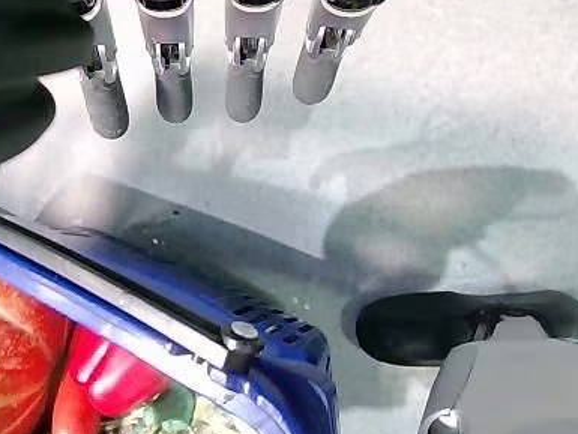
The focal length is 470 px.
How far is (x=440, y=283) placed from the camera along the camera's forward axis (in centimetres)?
58.2

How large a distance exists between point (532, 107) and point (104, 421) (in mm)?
558

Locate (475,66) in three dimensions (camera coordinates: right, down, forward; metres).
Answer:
(0.204, -0.169, 0.591)

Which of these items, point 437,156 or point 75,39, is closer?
point 75,39

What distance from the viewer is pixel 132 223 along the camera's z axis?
2.159ft

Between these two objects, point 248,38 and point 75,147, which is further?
point 75,147

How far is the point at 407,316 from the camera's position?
0.540 m

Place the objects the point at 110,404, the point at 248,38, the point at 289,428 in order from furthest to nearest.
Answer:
the point at 110,404 > the point at 289,428 > the point at 248,38

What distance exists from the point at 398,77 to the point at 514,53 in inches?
4.68

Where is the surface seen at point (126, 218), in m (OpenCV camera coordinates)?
(-0.235, 0.002, 0.662)

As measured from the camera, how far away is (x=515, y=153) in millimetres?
581

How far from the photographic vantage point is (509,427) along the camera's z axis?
0.765 feet

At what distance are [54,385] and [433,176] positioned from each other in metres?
0.465

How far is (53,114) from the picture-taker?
64mm

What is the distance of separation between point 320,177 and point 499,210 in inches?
7.71

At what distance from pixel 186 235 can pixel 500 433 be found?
0.476 m

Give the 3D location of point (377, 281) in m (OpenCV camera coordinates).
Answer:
(0.101, 0.077, 0.593)

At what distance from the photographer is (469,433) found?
0.767ft

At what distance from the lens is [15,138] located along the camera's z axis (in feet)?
0.180

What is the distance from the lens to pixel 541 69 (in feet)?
1.911

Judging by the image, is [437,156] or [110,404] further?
[437,156]

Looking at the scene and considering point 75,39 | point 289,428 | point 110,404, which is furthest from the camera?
point 110,404

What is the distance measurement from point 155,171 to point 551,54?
1.592 ft
